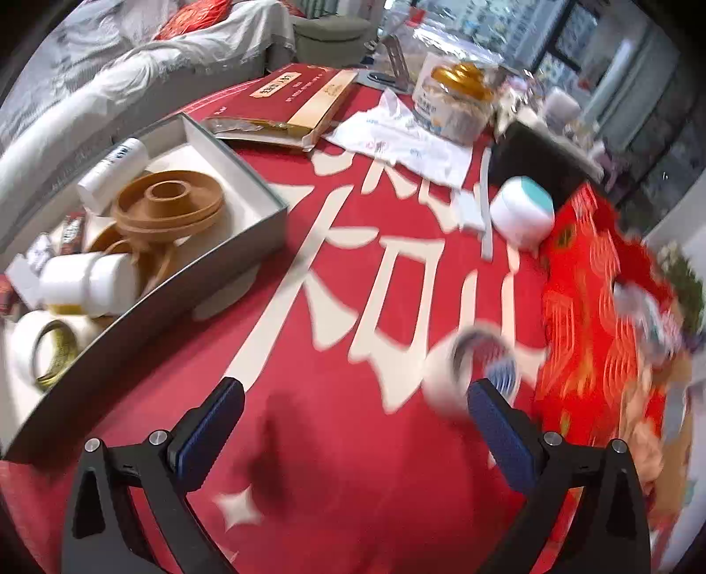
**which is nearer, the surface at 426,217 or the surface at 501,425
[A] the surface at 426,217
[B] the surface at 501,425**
B

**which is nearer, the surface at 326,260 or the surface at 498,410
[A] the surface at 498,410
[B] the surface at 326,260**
A

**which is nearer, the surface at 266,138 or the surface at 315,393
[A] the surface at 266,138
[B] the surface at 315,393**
B

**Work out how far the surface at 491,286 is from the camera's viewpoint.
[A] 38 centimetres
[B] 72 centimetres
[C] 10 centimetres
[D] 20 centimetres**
D

